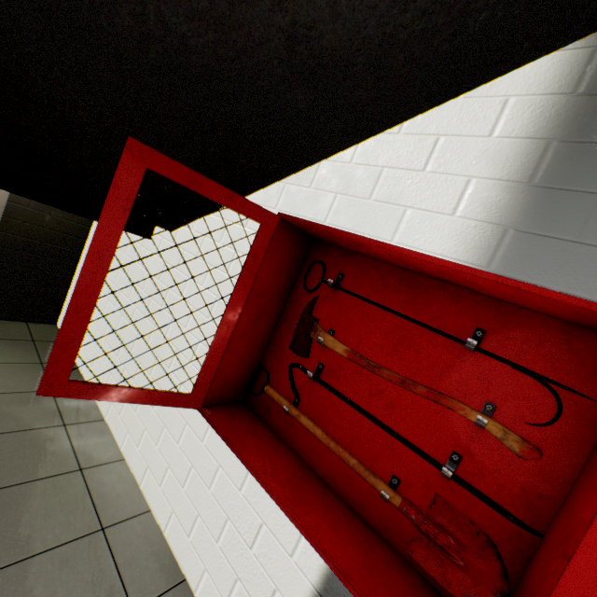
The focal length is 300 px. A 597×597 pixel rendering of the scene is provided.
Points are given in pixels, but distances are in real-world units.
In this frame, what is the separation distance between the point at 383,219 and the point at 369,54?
24.6 inches

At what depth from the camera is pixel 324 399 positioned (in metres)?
1.40

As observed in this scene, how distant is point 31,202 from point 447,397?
4.32 meters

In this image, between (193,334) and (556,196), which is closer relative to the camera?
(556,196)

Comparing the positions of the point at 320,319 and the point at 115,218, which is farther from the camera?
the point at 320,319

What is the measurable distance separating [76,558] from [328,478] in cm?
149

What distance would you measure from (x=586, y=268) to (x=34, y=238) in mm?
4645

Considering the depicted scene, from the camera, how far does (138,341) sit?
2543 millimetres

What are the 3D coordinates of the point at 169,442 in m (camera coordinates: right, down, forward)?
(-0.89, 0.99, 2.05)

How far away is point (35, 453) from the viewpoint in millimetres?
2074

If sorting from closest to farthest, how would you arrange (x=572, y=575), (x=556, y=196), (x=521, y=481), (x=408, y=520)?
(x=572, y=575)
(x=521, y=481)
(x=556, y=196)
(x=408, y=520)

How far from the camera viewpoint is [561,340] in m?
0.95

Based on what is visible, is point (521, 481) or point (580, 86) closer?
point (521, 481)

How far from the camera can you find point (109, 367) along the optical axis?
278 centimetres

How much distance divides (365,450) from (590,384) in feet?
2.58

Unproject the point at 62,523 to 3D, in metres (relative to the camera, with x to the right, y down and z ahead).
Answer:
(-1.37, 1.31, 1.73)

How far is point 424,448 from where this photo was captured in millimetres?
1119

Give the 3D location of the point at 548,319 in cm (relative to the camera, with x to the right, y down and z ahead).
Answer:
(82, 7, 98)

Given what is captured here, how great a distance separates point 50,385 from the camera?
1.12 metres

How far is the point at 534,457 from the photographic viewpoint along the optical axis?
2.96 ft

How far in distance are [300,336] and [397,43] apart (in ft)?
4.04

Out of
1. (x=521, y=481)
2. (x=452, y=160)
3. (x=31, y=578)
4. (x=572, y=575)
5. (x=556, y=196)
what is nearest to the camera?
(x=572, y=575)

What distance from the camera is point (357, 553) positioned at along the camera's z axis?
3.38 ft
